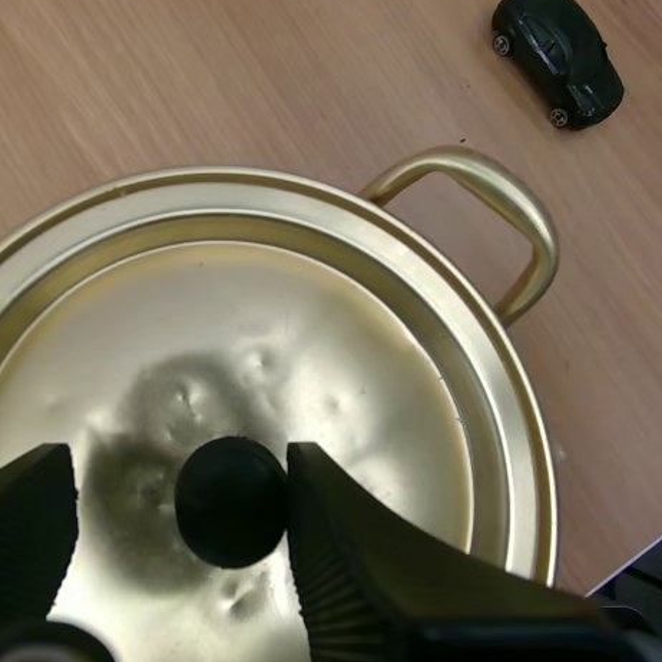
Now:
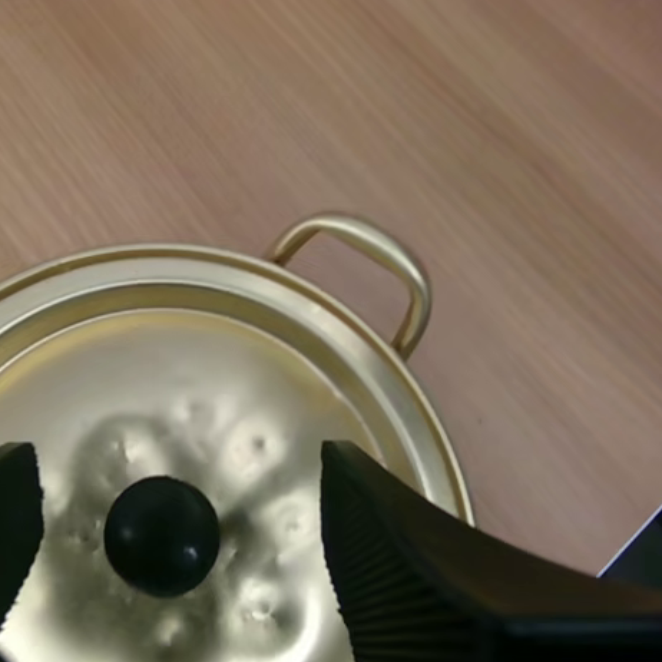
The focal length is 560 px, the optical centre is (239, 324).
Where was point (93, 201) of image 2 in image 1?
[161, 95]
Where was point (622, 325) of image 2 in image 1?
out of view
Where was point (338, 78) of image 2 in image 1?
out of view
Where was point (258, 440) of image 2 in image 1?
[333, 398]
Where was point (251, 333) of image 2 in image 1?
[332, 275]
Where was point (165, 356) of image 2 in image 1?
[234, 295]
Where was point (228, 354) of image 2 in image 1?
[304, 298]
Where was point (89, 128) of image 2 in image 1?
[158, 5]
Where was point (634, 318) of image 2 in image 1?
out of view
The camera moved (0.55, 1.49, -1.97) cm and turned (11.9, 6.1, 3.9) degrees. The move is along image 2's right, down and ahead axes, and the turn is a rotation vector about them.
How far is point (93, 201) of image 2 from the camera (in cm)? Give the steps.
In image 1: (161, 95)
Lens distortion: small
With the camera's turn undone = (161, 95) rotated by (-11.9, -6.1, -3.9) degrees = (94, 226)
Parallax in y = 226 - 201 = 25 px
Pixels from centre = 226 - 324 = -98 px
Depth = (focal length * move down - pixels from centre * move ahead) / parallax = (560 * 1.49 - (-98) * (-1.97)) / 25 = (834.4 - 193.06) / 25 = 641.34 / 25 = 25.7 cm
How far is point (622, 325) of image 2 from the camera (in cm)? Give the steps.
In image 1: out of view, so can't triangulate
Depth by eye: about 27.0 cm
